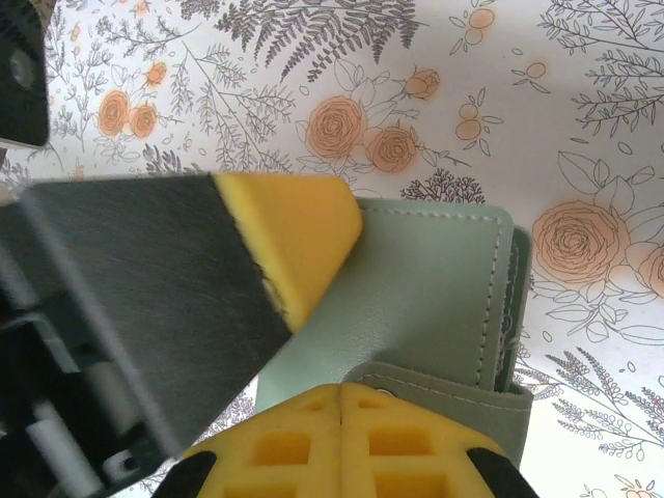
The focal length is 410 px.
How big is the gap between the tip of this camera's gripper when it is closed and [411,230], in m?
0.04

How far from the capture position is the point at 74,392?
0.08 m

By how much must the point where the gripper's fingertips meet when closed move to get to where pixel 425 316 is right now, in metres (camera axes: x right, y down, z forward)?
(0.020, -0.020, 0.002)

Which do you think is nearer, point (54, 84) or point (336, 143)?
point (336, 143)

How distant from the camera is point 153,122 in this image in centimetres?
32.2

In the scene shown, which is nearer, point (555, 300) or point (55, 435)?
point (55, 435)

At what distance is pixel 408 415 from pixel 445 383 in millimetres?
21

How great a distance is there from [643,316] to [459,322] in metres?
0.14

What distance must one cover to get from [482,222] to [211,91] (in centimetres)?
26.5

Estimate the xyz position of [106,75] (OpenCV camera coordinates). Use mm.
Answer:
(-202, -153, 353)

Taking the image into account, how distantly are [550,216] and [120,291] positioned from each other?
190 mm

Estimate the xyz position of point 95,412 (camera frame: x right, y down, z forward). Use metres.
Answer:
(-0.051, 0.035, 0.086)

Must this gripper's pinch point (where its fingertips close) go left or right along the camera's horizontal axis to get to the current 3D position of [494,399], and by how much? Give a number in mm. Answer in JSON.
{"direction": "right", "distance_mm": 34}

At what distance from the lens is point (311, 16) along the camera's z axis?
0.26 m

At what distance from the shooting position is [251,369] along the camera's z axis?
7.9 centimetres

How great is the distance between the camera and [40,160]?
0.39 meters

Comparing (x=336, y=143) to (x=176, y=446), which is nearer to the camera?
(x=176, y=446)

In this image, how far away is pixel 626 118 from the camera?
0.18 m

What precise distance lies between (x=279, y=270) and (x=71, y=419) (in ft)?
0.17

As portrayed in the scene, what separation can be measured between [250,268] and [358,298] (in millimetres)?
34

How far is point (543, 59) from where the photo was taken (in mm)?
202

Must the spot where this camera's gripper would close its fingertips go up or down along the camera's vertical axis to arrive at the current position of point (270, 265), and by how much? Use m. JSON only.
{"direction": "up", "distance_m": 0.032}

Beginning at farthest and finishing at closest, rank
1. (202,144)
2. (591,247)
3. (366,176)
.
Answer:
1. (202,144)
2. (366,176)
3. (591,247)

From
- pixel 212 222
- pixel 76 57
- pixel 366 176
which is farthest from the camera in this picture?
pixel 76 57

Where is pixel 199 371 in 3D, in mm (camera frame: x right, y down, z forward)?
(-26, 23, 77)

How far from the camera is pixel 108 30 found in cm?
35.7

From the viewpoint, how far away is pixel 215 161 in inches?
11.43
